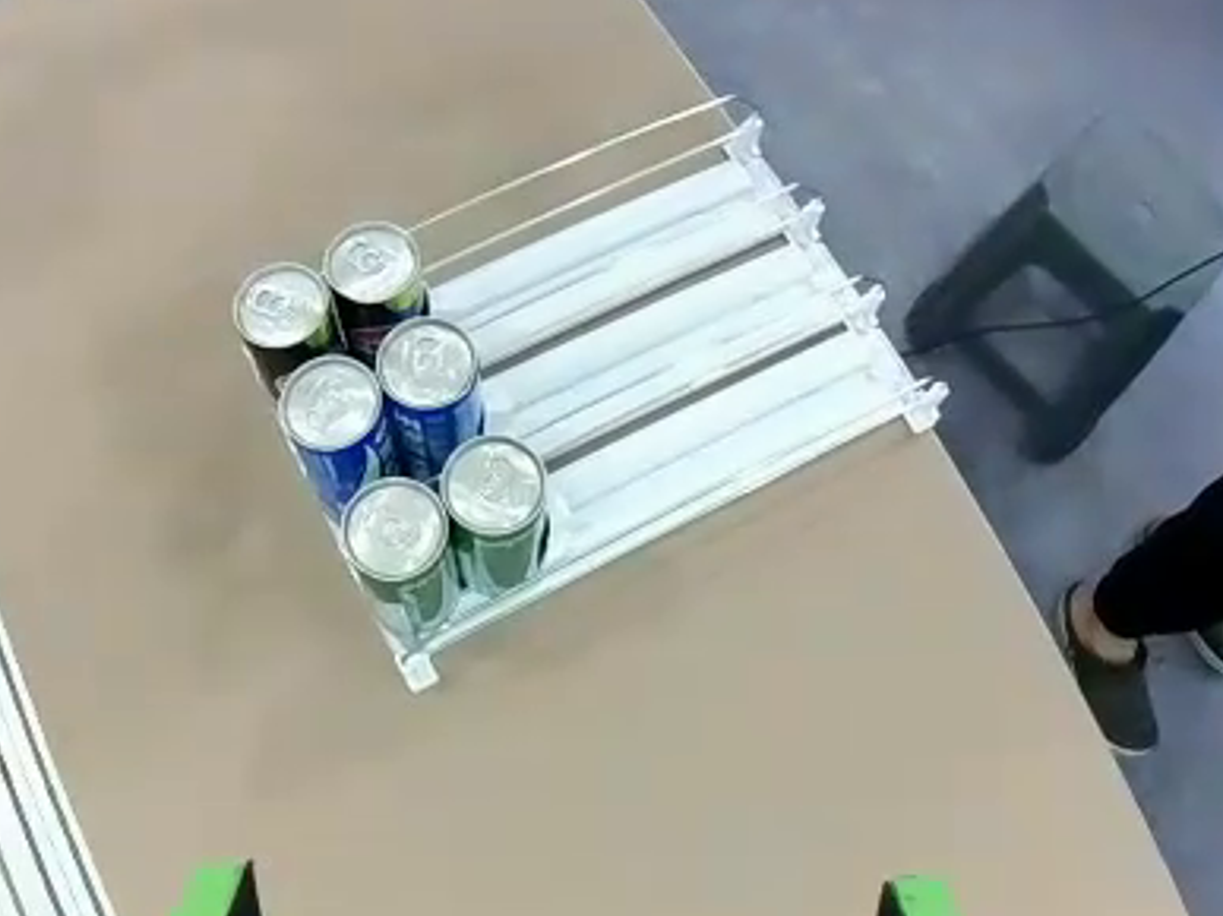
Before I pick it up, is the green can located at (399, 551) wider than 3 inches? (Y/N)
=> N
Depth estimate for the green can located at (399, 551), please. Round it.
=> About 21 inches
